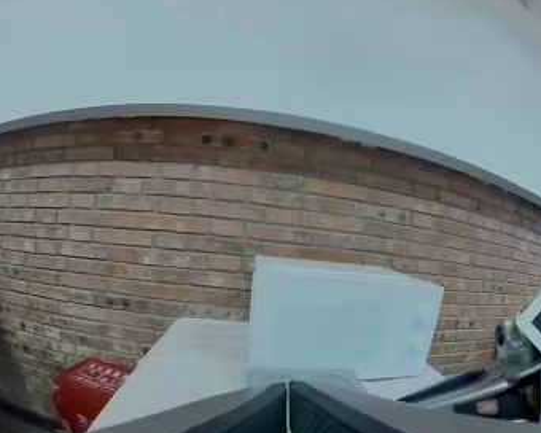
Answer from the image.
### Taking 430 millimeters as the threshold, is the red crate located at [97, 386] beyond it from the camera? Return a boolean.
true

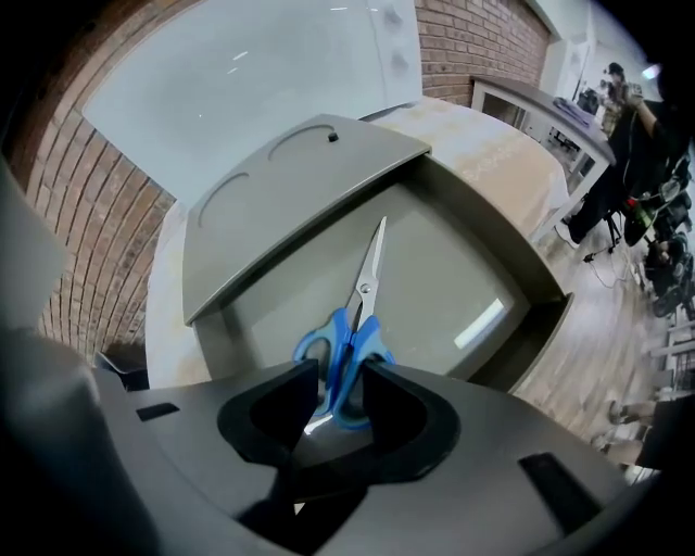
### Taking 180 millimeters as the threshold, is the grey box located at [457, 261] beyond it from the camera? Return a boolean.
false

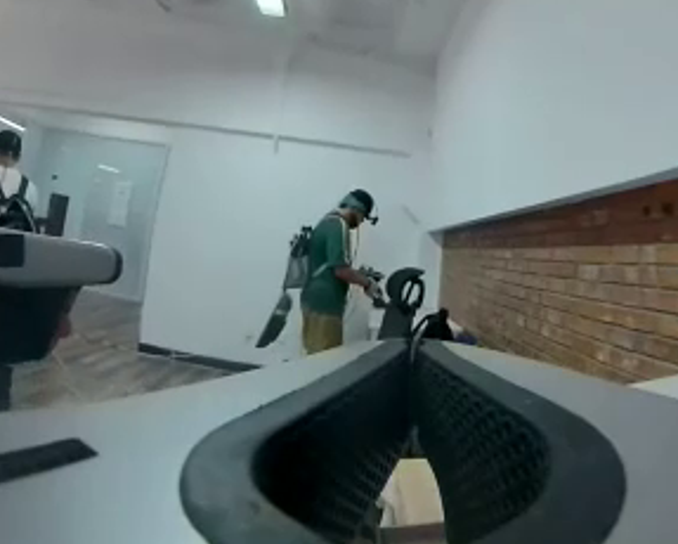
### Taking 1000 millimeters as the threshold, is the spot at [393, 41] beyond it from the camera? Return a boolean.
true

